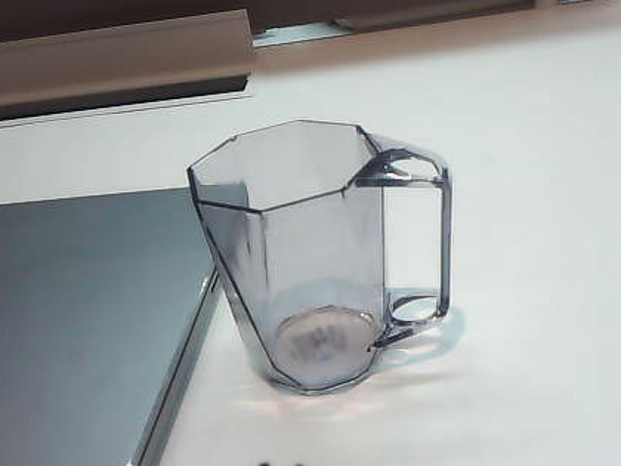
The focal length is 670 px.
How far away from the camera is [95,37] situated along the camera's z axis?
73.2 centimetres

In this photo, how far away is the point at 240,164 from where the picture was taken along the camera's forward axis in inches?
11.77

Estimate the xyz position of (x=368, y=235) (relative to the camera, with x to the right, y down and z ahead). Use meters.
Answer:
(0.023, 0.001, 0.267)

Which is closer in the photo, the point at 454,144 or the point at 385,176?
the point at 385,176

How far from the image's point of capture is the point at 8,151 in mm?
619

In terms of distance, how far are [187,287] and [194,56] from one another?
0.441m

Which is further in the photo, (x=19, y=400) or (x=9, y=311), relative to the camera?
(x=9, y=311)

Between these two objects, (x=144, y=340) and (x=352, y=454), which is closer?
(x=352, y=454)

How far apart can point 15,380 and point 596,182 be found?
34.1cm

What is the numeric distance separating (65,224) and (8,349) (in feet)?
0.387

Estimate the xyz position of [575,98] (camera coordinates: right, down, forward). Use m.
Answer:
(0.208, -0.105, 0.517)

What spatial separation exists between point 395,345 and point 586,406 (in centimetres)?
8.9

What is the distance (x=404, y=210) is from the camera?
1.380ft

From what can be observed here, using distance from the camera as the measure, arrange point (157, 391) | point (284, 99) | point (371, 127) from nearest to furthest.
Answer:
1. point (157, 391)
2. point (371, 127)
3. point (284, 99)

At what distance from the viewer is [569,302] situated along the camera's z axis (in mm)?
323

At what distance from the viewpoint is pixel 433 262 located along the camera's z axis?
1.211 feet

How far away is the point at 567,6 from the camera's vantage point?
2.338 feet

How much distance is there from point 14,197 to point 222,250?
1.090 ft

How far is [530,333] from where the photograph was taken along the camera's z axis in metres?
0.311

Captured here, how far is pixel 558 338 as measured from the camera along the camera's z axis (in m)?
0.305

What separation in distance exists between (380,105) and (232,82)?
7.30 inches

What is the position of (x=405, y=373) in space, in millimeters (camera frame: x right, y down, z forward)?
(43, 64, 303)

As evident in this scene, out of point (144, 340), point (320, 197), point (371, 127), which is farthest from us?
point (371, 127)
